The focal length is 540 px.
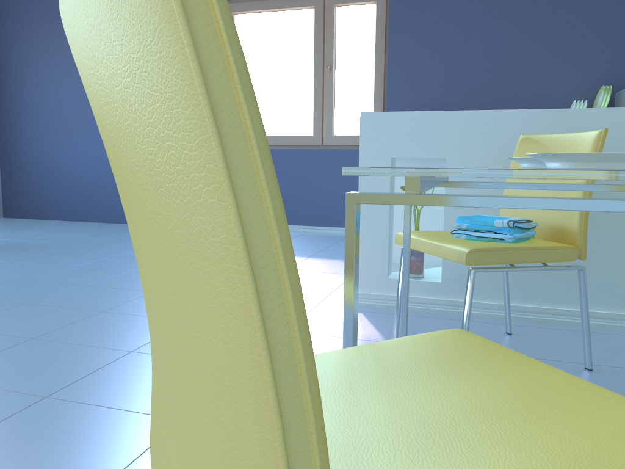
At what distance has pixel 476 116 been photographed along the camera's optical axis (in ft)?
6.71

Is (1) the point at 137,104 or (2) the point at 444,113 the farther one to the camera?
(2) the point at 444,113

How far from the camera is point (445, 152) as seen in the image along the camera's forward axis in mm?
2097

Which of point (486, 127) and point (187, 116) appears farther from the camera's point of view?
point (486, 127)

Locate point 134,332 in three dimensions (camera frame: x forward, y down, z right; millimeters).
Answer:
(1896, 343, -623)

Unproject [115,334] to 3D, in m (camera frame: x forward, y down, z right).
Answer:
(1.87, 0.35, -0.68)

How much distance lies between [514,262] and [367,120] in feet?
3.14

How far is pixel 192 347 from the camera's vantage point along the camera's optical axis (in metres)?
0.27

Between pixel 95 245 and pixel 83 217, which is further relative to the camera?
pixel 83 217

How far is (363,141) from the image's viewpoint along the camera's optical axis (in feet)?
7.17

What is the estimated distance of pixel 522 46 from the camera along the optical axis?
3964 millimetres

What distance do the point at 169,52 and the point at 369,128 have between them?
2.03 m

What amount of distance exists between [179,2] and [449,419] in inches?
16.1

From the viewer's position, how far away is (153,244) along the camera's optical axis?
0.95ft

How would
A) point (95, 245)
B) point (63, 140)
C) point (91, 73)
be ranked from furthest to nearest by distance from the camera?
point (63, 140) > point (95, 245) > point (91, 73)

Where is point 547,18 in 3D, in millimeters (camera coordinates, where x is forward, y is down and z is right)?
(3891, -1551, 1687)

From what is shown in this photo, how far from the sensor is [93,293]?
245 cm

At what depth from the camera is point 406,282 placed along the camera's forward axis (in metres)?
1.40

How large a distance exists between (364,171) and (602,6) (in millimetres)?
3926

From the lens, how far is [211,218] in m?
0.21

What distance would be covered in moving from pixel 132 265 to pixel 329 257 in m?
1.20

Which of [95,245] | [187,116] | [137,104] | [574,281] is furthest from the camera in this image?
[95,245]

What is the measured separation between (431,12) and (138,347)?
11.4 feet
